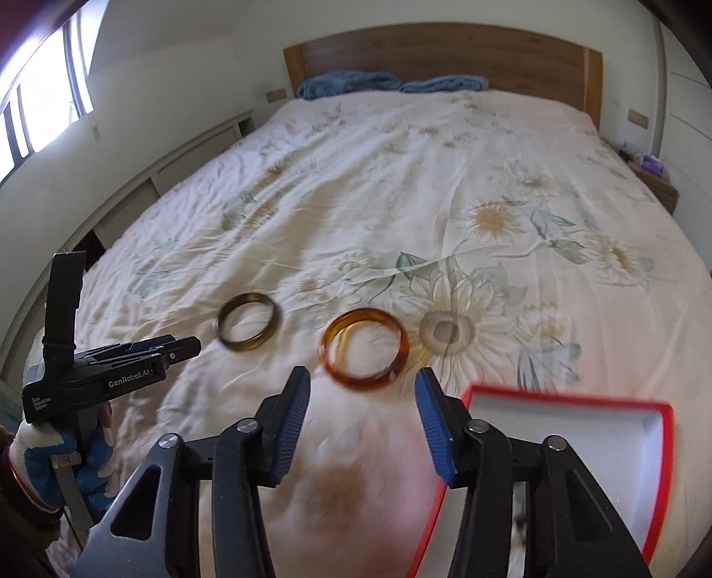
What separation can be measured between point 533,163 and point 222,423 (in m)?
0.703

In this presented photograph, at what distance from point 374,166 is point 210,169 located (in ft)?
2.338

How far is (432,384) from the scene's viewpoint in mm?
106

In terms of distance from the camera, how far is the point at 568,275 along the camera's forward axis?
9.60 inches

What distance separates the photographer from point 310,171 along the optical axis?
0.540 metres

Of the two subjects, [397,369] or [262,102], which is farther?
[262,102]

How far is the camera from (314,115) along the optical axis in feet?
3.262

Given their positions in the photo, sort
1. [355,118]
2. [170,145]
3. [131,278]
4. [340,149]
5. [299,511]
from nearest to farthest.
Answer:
[299,511] < [131,278] < [340,149] < [355,118] < [170,145]

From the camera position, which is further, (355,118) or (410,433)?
(355,118)

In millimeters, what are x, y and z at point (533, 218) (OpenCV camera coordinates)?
(243, -121, 323)

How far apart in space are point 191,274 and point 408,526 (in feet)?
1.346

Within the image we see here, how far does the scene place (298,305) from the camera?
11.24 inches

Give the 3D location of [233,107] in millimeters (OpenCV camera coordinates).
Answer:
(-926, -1402, 1433)

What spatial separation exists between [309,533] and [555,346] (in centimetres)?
24.8

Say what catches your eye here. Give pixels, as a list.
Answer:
- amber bangle (364, 349)
- red box (609, 450)

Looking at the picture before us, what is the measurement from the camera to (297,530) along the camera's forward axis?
14.6cm

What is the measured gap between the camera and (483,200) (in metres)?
0.362

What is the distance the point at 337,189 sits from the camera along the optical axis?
42.4 centimetres
